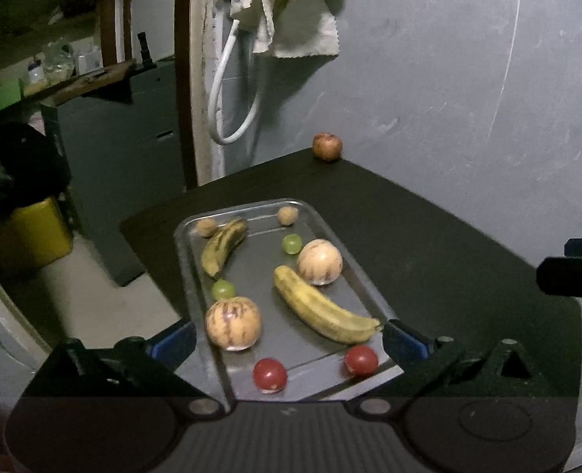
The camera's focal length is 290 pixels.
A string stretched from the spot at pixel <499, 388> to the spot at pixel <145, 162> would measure 123.3 centimetres.
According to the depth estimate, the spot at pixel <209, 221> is 39.3 centimetres from the camera.
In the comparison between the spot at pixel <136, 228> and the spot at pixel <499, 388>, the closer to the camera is the spot at pixel <499, 388>.
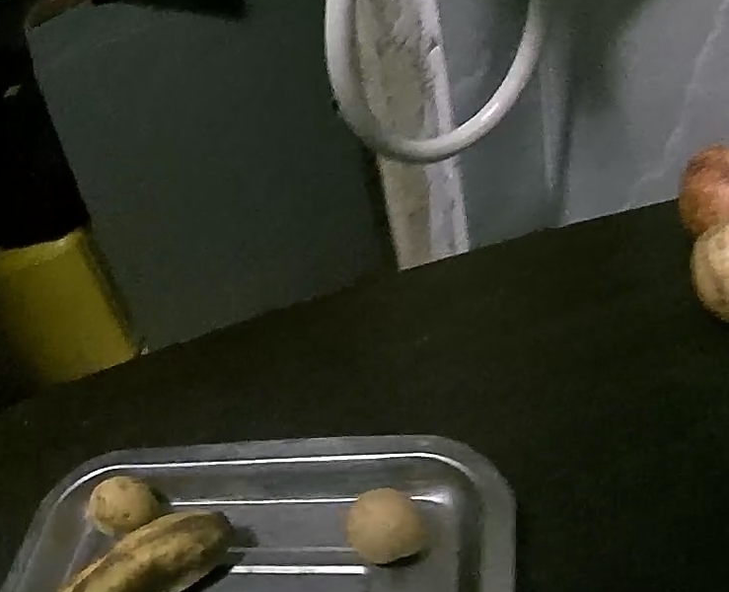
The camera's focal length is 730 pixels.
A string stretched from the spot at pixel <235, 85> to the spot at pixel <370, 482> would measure 82.4 centimetres.
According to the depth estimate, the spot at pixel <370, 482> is 29.4 centimetres from the camera.
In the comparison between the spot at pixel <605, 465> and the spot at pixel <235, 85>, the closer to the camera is the spot at pixel <605, 465>.
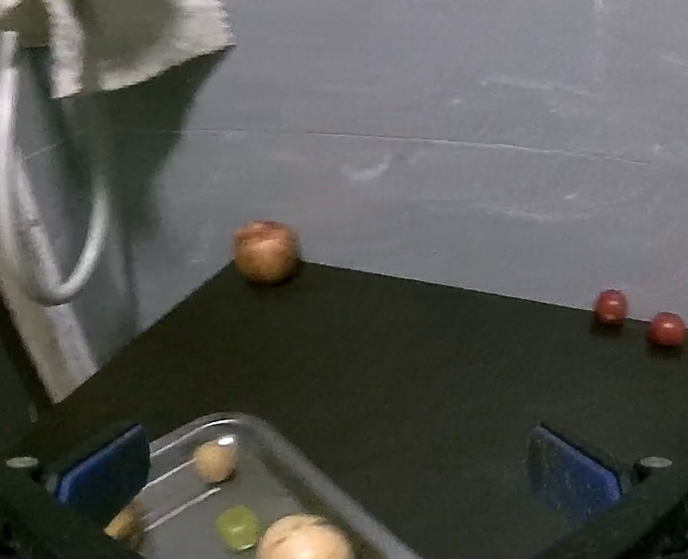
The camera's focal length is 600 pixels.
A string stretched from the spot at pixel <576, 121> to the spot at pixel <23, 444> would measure 52.2 centimetres.
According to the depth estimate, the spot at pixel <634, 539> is 7.1 centimetres from the camera.
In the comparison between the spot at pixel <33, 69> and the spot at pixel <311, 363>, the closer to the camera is the spot at pixel <311, 363>.
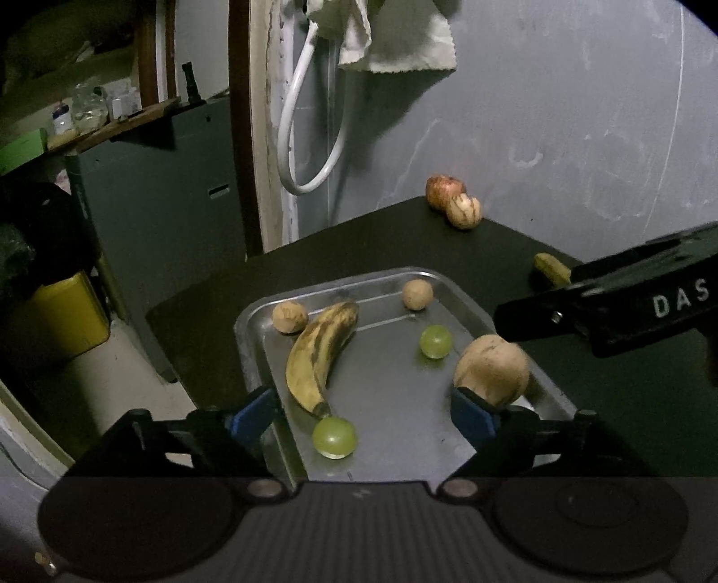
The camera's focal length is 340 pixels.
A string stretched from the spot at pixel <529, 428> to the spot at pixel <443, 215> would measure 45.4 centimetres.
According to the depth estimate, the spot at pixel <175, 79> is 111.3 centimetres from the camera.
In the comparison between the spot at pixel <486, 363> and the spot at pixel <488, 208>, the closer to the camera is the spot at pixel <486, 363>.
